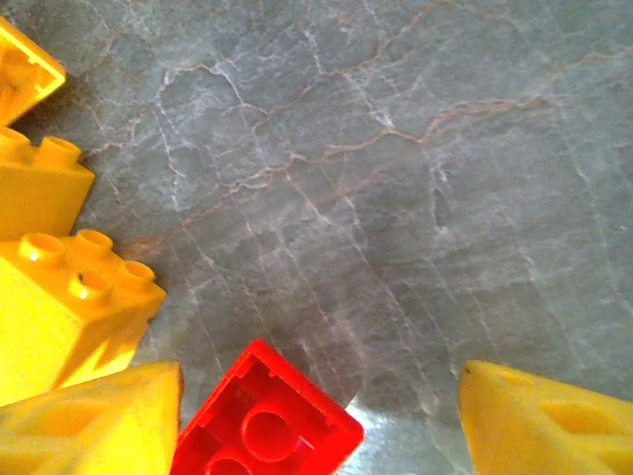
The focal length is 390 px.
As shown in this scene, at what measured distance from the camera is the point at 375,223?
10.0cm

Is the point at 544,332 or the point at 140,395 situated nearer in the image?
the point at 140,395

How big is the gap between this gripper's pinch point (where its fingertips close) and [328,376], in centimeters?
1.3

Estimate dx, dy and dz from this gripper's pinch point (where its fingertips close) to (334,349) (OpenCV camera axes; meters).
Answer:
(0.003, -0.004, 0.011)

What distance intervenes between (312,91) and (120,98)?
58 millimetres

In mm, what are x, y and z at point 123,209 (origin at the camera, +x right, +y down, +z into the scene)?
(-59, -7, 115)

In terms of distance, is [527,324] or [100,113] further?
[100,113]

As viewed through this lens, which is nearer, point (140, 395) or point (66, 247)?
point (140, 395)

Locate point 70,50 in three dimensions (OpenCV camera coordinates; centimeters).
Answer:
(-7.5, -5.5, 11.6)

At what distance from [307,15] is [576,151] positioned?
0.07m

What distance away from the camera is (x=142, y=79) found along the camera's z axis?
111mm

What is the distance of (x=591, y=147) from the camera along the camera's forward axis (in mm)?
89

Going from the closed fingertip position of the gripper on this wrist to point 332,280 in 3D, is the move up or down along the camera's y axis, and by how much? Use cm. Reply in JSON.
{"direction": "up", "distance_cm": 2.3}

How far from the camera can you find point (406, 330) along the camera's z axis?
100 mm

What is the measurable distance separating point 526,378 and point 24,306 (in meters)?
0.11

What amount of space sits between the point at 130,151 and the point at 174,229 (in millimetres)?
27

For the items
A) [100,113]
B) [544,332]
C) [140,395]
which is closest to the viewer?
[140,395]

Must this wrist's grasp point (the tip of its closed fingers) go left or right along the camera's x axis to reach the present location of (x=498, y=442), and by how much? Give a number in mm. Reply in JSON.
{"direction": "right", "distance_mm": 34}

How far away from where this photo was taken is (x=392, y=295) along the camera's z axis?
0.10 m

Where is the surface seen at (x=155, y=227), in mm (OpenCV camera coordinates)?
(-49, -2, 114)

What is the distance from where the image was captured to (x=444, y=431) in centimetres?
10.0

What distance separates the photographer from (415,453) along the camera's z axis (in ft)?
0.34

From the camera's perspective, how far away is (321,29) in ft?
0.33

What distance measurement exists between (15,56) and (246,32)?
60mm

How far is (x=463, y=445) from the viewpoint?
0.326 ft

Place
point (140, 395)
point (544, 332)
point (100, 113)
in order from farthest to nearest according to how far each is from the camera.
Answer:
point (100, 113) > point (544, 332) > point (140, 395)
